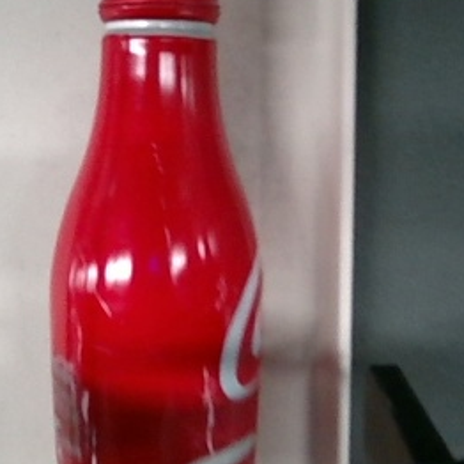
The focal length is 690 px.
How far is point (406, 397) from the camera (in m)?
0.122
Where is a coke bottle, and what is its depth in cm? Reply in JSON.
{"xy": [156, 301], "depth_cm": 15.1}
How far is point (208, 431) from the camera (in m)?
0.156
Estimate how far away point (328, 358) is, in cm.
19.9
